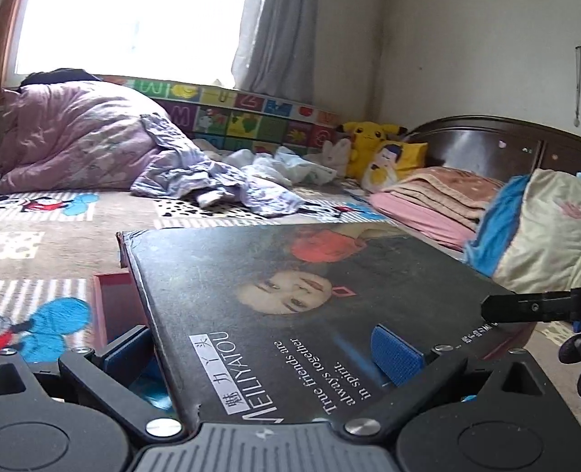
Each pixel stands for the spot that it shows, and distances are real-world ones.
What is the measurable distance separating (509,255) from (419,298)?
751mm

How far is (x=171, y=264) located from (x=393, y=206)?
4.009 ft

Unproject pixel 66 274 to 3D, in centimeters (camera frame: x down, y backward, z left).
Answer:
(6.0, -45.8, 35.9)

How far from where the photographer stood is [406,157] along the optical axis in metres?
1.617

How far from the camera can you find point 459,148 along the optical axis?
1.523 metres

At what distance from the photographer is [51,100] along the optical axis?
0.916 m

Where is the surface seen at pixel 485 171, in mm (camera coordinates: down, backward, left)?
(-305, -1391, -920)

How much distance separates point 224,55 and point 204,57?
11.0 centimetres

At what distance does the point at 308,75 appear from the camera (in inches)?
71.72

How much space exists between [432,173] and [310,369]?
1332 millimetres

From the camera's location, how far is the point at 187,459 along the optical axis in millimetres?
49

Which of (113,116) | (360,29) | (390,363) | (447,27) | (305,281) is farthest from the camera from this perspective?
(360,29)

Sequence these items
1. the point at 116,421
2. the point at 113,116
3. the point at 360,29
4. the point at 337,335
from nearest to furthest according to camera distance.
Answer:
the point at 116,421 → the point at 337,335 → the point at 113,116 → the point at 360,29

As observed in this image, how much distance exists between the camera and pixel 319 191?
1.526 meters

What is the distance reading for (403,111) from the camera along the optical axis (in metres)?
1.943

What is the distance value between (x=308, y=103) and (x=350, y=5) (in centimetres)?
78.7

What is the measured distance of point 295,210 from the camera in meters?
1.099

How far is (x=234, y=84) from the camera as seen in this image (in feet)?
5.430

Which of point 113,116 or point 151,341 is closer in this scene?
point 151,341

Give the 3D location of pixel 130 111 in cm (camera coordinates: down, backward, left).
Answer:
(-46.9, -110.2, 58.4)

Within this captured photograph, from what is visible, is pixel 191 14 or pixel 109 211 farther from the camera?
pixel 191 14

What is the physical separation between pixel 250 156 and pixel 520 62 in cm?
148.6

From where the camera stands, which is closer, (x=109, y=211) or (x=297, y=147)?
(x=109, y=211)
